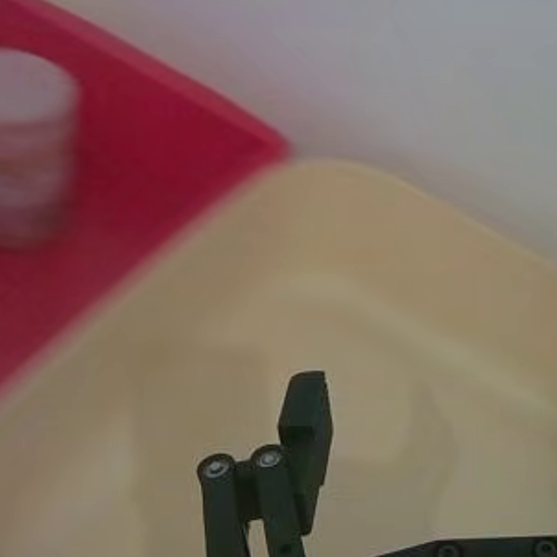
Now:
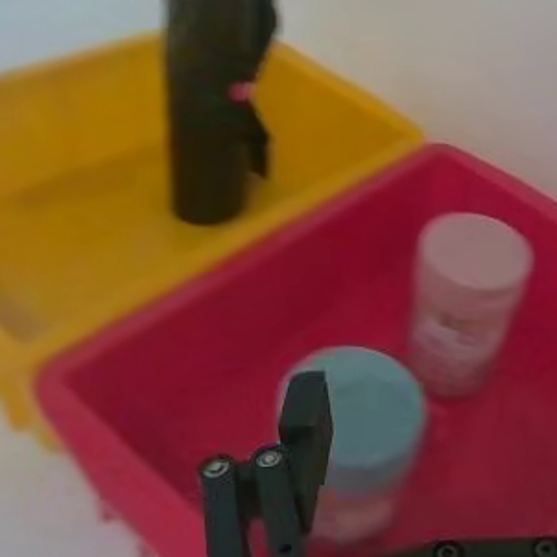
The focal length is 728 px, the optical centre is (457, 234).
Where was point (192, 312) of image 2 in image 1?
out of view
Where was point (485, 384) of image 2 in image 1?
[64, 236]
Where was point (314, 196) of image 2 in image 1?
out of view
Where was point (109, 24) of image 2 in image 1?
out of view
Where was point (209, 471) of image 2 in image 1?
on the gripper
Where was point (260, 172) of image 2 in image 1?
out of view
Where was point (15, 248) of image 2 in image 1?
out of view
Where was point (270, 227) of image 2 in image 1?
out of view
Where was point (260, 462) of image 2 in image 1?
on the gripper
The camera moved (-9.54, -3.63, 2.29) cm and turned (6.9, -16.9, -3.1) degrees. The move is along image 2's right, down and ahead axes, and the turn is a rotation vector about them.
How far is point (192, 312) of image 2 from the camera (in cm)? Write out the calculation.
In image 1: out of view, so can't triangulate
Depth by eye ≈ 28.3 cm
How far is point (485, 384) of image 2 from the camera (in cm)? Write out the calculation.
In image 1: (64, 236)
Lens distortion: small
Without the rotation = (64, 236) rotated by (-6.9, 16.9, 3.1) degrees = (306, 306)
Disparity in x = 306 − 485 = -179 px
Pixels from centre = 306 − 457 = -151 px
Depth = (focal length × move right − pixels from centre × move ahead) ÷ disparity = (728 × (-9.54) − (-151) × 2.29) ÷ (-179) = (-6945.12 − (-345.79)) ÷ (-179) = -6599.33 ÷ (-179) = 36.9 cm
